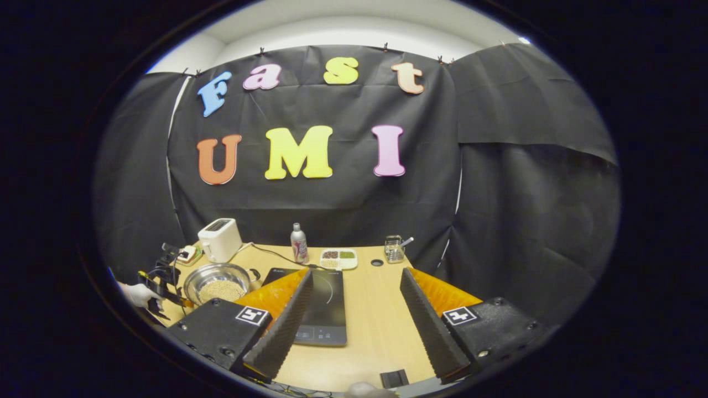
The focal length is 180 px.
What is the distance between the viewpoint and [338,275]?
0.58 m

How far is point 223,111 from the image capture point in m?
0.68

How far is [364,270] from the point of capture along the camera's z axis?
66.4cm

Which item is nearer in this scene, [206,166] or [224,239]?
[224,239]

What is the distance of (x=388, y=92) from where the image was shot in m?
0.75

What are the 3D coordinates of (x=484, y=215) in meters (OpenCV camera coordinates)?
(0.617, 0.070, 0.680)

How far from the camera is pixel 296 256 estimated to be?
69.4 cm

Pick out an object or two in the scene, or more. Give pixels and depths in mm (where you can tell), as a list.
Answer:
- cooktop [326, 309]: 402 mm
- pot [218, 282]: 445 mm
- wire basket [394, 249]
- divided dish [338, 257]: 741 mm

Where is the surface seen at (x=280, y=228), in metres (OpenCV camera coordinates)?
(-0.393, 0.155, 0.878)

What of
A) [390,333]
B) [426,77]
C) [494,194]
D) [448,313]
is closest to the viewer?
[448,313]

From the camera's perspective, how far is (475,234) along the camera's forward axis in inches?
29.20

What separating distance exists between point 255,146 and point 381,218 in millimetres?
780

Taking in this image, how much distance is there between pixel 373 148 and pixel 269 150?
514 mm

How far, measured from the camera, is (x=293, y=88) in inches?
28.36

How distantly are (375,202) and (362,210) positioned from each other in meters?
0.09

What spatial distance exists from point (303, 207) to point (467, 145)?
92.8 cm

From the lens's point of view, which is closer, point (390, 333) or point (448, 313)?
point (448, 313)

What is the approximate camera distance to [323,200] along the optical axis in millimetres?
868
